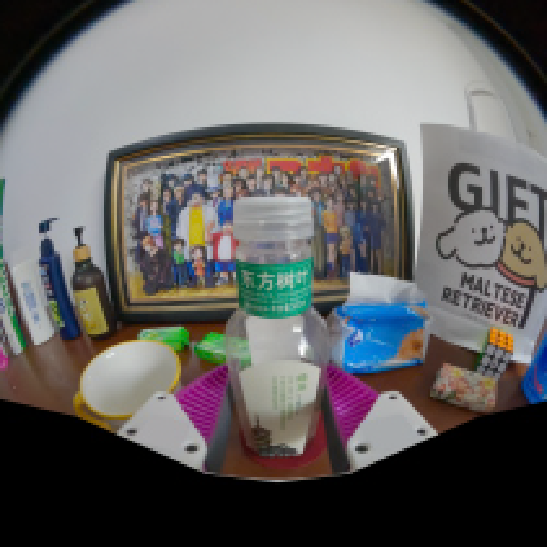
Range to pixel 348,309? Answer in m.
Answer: The depth is 0.245 meters.
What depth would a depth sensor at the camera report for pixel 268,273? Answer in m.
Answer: Pixel 268,273 sits about 0.094 meters away.
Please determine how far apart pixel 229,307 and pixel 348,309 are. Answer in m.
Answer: ~0.209 meters
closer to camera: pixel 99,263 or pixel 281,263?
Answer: Pixel 281,263 is nearer.
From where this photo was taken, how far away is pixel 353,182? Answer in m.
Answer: I'd say 0.383 meters.
